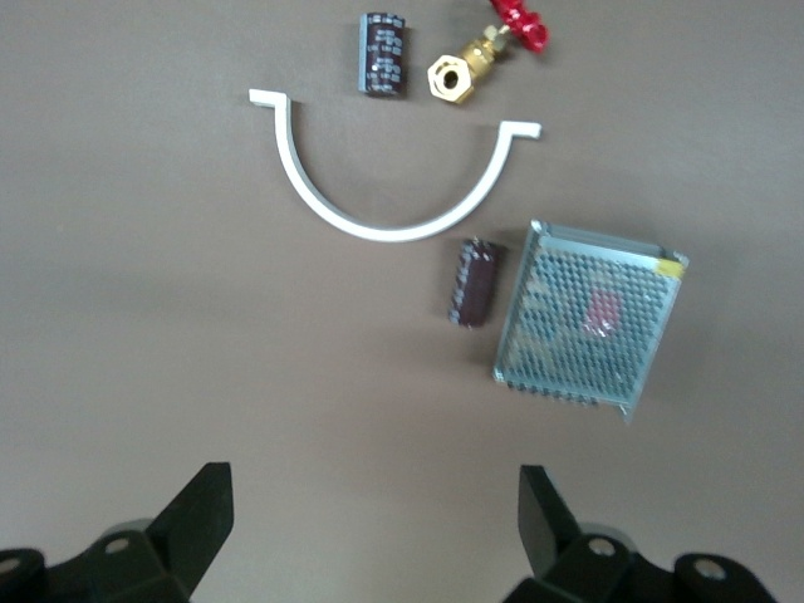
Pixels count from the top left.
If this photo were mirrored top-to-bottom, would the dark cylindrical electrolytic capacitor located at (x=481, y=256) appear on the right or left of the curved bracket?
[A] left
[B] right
B

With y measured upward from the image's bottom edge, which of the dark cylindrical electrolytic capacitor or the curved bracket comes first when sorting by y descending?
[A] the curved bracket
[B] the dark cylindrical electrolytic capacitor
A

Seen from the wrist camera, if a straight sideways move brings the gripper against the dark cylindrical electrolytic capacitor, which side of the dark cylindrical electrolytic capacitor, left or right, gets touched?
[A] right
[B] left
B

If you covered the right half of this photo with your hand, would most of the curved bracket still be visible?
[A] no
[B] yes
B

